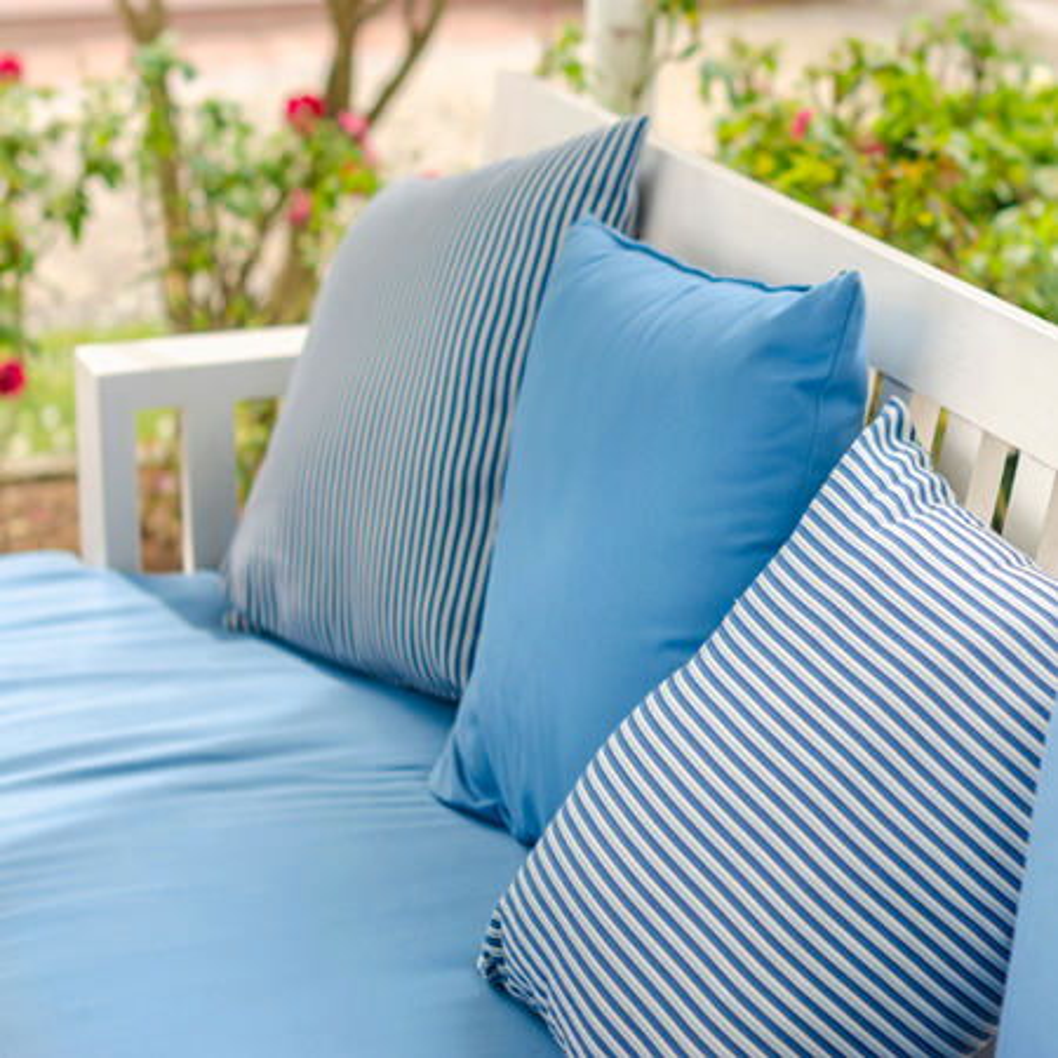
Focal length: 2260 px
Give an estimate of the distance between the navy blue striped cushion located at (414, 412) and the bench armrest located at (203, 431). 34 cm
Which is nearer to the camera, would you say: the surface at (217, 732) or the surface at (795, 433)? The surface at (795, 433)
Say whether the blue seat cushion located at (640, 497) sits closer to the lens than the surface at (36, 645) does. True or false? True
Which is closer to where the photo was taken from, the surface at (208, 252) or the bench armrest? The bench armrest
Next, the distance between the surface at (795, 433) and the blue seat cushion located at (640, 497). 12 cm
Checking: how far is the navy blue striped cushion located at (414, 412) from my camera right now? 182 cm
